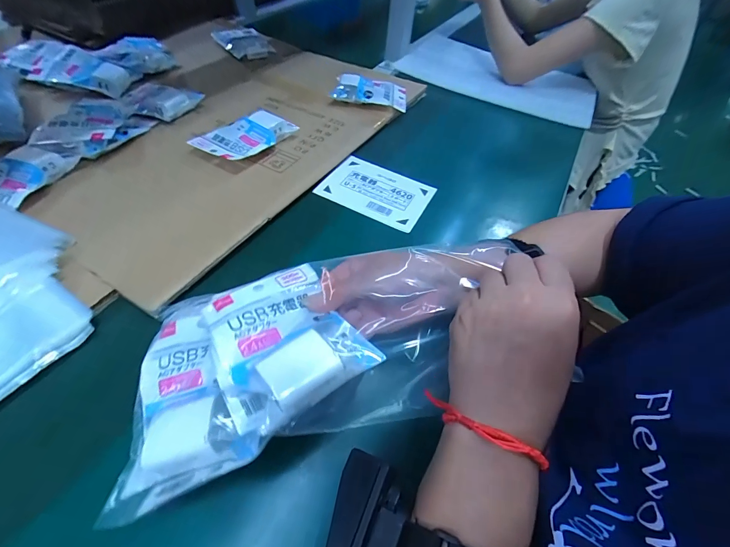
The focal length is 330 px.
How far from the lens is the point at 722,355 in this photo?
18.6cm

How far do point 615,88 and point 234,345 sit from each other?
2.886 feet

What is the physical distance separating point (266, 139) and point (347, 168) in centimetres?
12.5

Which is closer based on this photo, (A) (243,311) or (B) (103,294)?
(A) (243,311)

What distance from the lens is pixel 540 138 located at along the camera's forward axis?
2.212 feet

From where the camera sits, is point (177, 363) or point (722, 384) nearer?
point (722, 384)

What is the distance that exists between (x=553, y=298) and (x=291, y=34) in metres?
1.220

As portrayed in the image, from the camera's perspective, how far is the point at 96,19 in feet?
2.082

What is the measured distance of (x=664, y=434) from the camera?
178 mm

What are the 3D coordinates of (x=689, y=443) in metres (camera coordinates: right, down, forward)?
(0.160, 0.084, 0.165)

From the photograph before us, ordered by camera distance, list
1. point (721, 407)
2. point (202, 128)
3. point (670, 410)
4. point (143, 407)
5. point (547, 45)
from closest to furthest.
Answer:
point (721, 407)
point (670, 410)
point (143, 407)
point (202, 128)
point (547, 45)

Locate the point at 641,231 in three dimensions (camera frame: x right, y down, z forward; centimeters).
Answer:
(24.7, -3.7, 29.9)

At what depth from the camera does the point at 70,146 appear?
0.437 metres

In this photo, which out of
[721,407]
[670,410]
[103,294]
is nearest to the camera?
[721,407]

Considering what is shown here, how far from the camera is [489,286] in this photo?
9.18 inches

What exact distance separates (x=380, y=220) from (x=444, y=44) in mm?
642

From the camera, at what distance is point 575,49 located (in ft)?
2.189

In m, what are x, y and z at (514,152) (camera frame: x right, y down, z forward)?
(0.313, -0.254, 0.703)

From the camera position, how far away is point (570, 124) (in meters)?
0.628

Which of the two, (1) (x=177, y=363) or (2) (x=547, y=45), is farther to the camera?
(2) (x=547, y=45)

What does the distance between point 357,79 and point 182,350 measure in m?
0.544

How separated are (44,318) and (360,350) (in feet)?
0.954

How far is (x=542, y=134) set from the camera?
0.664 metres
